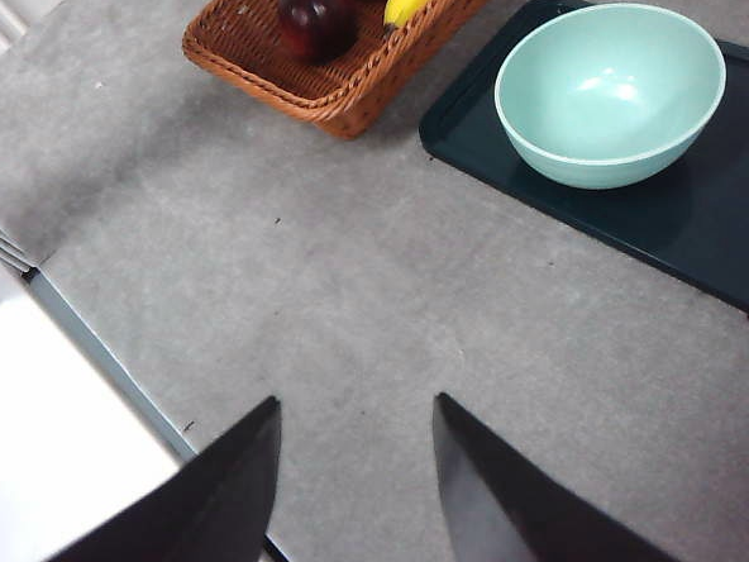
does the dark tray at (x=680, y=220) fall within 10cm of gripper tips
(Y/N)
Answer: N
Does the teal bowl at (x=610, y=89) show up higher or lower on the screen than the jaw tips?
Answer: higher
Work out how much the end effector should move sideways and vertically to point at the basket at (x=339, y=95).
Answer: 1.0cm left, then 4.7cm up
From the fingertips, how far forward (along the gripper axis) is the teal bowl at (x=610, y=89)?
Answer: 29.1cm
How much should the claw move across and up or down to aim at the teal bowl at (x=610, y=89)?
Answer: 16.8cm right, then 5.1cm up
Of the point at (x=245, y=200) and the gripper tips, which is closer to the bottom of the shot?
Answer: the gripper tips
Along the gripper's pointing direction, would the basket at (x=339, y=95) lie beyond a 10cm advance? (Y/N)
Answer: Y
